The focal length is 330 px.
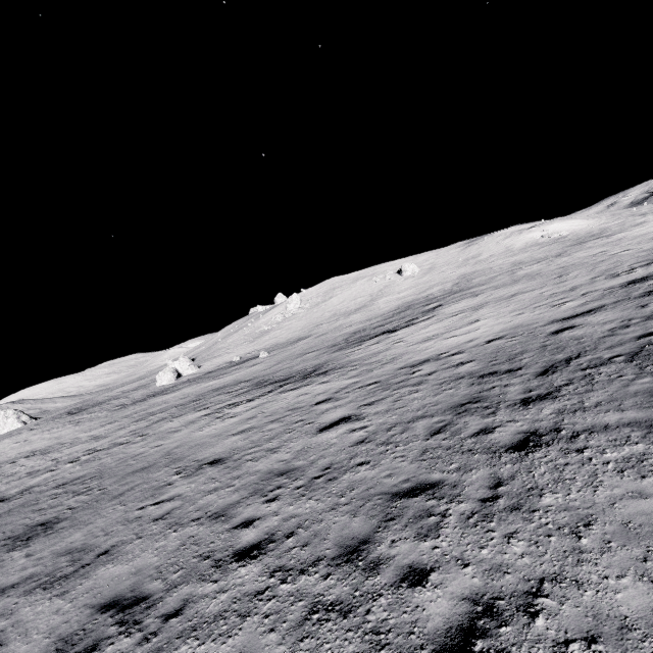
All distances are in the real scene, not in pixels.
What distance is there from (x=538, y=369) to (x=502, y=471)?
5391mm

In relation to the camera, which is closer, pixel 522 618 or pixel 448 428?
pixel 522 618

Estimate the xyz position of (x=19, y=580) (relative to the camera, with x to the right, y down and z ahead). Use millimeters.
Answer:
(-7652, 6328, 8148)

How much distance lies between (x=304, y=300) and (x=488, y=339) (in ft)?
184

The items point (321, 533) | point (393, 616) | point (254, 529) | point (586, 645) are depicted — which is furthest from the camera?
point (254, 529)

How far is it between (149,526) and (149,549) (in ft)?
4.02

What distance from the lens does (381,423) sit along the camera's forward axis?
10.1 metres

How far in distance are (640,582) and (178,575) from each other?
7111 mm

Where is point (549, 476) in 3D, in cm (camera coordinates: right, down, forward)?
(378, 255, 553)

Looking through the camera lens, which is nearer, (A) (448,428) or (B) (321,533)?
(B) (321,533)

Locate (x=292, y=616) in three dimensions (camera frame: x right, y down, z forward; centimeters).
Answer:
(-48, 407, 457)

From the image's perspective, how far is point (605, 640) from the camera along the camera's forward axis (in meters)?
3.17

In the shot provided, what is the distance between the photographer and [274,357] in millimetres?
35875

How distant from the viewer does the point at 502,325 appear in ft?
55.3

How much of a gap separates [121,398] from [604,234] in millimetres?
67532

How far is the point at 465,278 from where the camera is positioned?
43750 mm

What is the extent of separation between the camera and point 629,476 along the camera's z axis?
4.98 meters

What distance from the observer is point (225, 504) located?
8.39 m

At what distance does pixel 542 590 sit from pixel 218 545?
5.80m

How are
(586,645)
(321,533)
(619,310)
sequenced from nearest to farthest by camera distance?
(586,645) → (321,533) → (619,310)

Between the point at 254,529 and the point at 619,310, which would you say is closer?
the point at 254,529

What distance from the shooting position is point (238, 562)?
19.9ft

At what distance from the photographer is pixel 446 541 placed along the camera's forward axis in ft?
16.2
